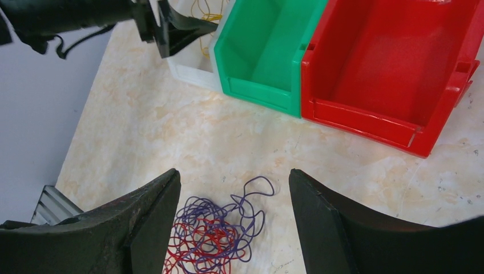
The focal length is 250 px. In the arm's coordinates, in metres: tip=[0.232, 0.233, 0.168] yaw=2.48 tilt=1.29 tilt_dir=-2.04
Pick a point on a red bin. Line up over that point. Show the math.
Red bin: pixel (388, 64)
Where the gripper would land: (314, 199)
Gap right in the picture ≈ 0.098 m
Gap up in the picture ≈ 0.135 m
Picture right, in the arm's axes = (cos(yaw), sin(yaw)) = (cos(2.48), sin(2.48)) = (-0.789, 0.614)
Picture up, in the arm's axes = (-sin(yaw), cos(yaw)) = (-0.614, -0.789)
Move = gap right × picture right + gap up × picture up = 0.098 × (-0.789, 0.614) + 0.135 × (-0.614, -0.789) = (-0.160, -0.046) m
New position = tip + move = (0.232, 0.233) + (-0.160, -0.046) = (0.072, 0.187) m
Distance to move = √((-0.160)² + (-0.046)²) = 0.166 m
Lined up to begin with (within 0.02 m)? 0.166 ≥ 0.02, so no
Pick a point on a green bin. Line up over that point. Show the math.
Green bin: pixel (269, 28)
Where the gripper would land: (314, 199)
Gap right in the picture ≈ -0.031 m
Gap up in the picture ≈ 0.238 m
Picture right, in the arm's axes = (cos(yaw), sin(yaw)) = (cos(2.48), sin(2.48)) = (-0.789, 0.614)
Picture up, in the arm's axes = (-sin(yaw), cos(yaw)) = (-0.614, -0.789)
Move = gap right × picture right + gap up × picture up = -0.031 × (-0.789, 0.614) + 0.238 × (-0.614, -0.789) = (-0.122, -0.207) m
New position = tip + move = (0.232, 0.233) + (-0.122, -0.207) = (0.110, 0.026) m
Distance to move = √((-0.122)² + (-0.207)²) = 0.240 m
Lined up to begin with (within 0.02 m)? 0.240 ≥ 0.02, so no
